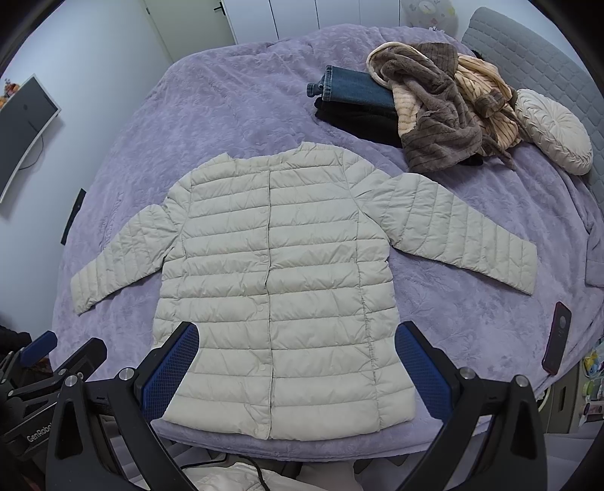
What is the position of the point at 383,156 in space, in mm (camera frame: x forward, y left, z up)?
(421, -177, 206)

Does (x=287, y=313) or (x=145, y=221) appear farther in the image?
(x=145, y=221)

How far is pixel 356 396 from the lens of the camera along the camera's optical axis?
242 mm

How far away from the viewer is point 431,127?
32.4cm

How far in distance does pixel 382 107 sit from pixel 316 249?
14.34 inches

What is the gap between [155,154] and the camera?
1.777 feet

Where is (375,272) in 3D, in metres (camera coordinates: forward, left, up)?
(0.310, -0.108, -0.023)

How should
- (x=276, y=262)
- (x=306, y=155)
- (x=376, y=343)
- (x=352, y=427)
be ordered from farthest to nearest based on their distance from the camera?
(x=306, y=155), (x=276, y=262), (x=376, y=343), (x=352, y=427)

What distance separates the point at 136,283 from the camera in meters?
0.379

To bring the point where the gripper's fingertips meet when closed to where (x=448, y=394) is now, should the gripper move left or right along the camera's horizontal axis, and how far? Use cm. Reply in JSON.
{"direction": "right", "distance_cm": 5.2}

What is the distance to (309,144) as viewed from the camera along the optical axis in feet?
1.399

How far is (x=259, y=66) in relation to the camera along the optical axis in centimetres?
64.0

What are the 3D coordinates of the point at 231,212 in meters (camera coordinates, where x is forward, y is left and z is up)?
(0.388, 0.115, 0.076)

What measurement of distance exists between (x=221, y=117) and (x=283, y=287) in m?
0.548

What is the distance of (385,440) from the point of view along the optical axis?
0.218 metres

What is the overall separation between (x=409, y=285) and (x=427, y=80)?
434 millimetres

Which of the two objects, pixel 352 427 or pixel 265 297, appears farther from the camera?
pixel 265 297

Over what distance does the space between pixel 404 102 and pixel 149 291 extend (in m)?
0.648

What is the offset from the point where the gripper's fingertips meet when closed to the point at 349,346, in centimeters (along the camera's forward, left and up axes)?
(14.7, -6.6, -7.9)

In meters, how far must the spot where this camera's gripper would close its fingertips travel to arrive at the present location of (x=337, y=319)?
0.177

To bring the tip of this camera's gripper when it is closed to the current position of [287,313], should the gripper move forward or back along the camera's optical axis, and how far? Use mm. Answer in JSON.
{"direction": "forward", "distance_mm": 175}

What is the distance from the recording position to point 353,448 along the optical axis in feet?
0.726

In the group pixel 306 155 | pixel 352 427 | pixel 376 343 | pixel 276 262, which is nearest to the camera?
pixel 352 427

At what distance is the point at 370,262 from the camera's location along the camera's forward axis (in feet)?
1.045

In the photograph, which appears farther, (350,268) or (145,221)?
(145,221)

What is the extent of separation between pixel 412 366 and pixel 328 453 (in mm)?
253

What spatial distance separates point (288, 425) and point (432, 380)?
23.2cm
